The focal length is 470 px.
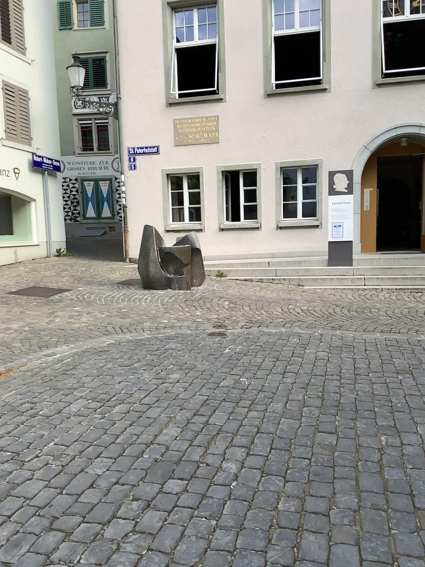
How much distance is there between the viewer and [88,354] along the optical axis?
16.0 feet

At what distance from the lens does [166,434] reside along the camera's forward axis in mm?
3029

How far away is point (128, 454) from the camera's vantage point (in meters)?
2.78

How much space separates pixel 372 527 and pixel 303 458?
2.03 ft

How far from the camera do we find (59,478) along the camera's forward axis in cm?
253

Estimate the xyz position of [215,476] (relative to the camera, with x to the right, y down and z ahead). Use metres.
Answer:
(0.01, 1.04, 2.51)

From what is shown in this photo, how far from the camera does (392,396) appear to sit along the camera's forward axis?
3.60 meters

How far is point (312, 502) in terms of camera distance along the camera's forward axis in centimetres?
227

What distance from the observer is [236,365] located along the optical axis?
453cm

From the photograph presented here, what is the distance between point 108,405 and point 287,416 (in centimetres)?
132

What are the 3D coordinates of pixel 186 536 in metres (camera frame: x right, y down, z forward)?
(-0.12, 1.11, 2.05)

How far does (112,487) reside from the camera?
7.98 feet

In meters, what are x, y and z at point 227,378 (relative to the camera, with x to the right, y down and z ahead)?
(0.13, 0.85, 4.13)

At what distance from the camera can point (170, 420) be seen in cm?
323

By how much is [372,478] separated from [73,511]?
1.52m

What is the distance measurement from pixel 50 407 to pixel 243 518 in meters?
1.88
